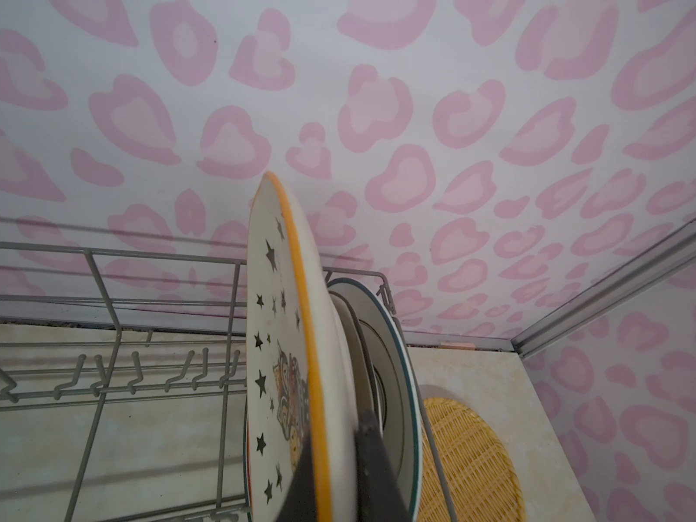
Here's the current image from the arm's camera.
Guess how far the spot at [311, 73] is from the lens. (Unit: cm) Format: JSON
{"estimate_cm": 21.5}
Tell me which of the spot at [421, 68] and the spot at [590, 479] sits nearer to the lens. Format: JSON
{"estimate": "spot at [421, 68]"}
From the camera, how far is the spot at [369, 319]? (Unit: cm) Format: JSON
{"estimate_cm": 20.8}
Do you think the spot at [441, 385] or the spot at [597, 81] is closer to the camera? Format: JSON
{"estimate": "spot at [597, 81]"}
How far away from the viewer does the spot at [453, 229] sit? (Unit: cm) Format: JSON
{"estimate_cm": 34.9}
I need the actual distance from the spot at [311, 73] to the spot at [590, 479], not the on-screen one. (Unit: cm) Format: JSON
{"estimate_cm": 67.1}
How far is the spot at [441, 385] to the spot at [421, 68]? (Unit: cm) Format: JSON
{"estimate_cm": 39.9}
